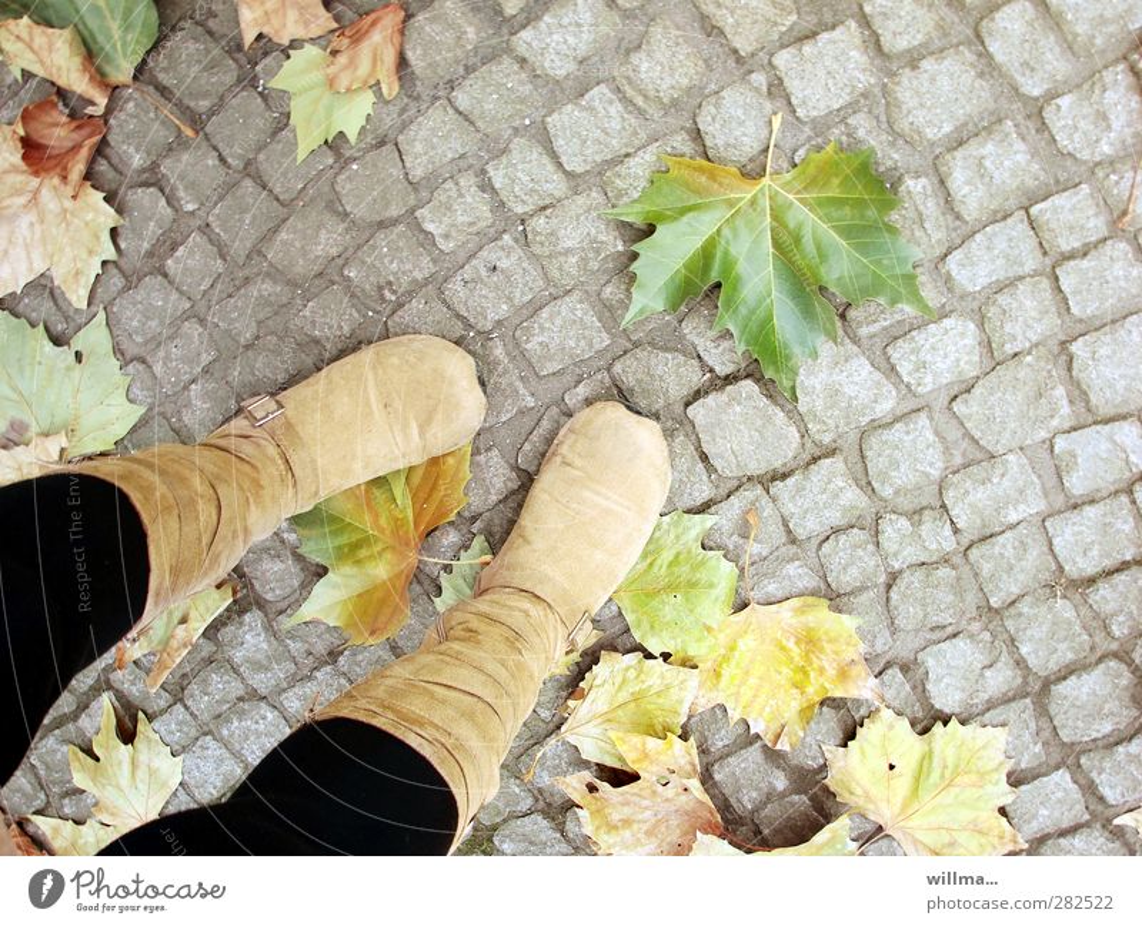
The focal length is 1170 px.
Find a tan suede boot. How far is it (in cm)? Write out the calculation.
Pixel: (523, 604)
Opposite edges: (424, 754), (647, 424)
Apparent span = sqrt((647 - 424)**2 + (754 - 424)**2) = 398 px
Physical span ~ 27.2 cm
Depth = focal length * physical span / apparent span = 1170 * 27.2 / 398 = 80.0 cm
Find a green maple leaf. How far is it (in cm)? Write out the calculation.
Pixel: (771, 251)
Opposite edges: (634, 248), (917, 257)
Apparent span = sqrt((917 - 634)**2 + (257 - 248)**2) = 283 px
Physical span ~ 18.6 cm
Depth = focal length * physical span / apparent span = 1170 * 18.6 / 283 = 76.9 cm
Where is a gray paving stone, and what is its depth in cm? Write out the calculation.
Pixel: (1015, 404)
Opposite edges: (965, 427), (1061, 384)
Apparent span = sqrt((1061 - 965)**2 + (427 - 384)**2) = 105 px
Physical span ~ 7.1 cm
Depth = focal length * physical span / apparent span = 1170 * 7.1 / 105 = 79.1 cm
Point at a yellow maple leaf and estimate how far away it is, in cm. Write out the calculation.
Pixel: (928, 785)
Opposite edges: (824, 746), (1022, 841)
Apparent span = sqrt((1022 - 824)**2 + (841 - 746)**2) = 220 px
Physical span ~ 15.3 cm
Depth = focal length * physical span / apparent span = 1170 * 15.3 / 220 = 81.4 cm
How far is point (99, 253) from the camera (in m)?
0.85
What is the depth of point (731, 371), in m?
0.82
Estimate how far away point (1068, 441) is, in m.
0.80
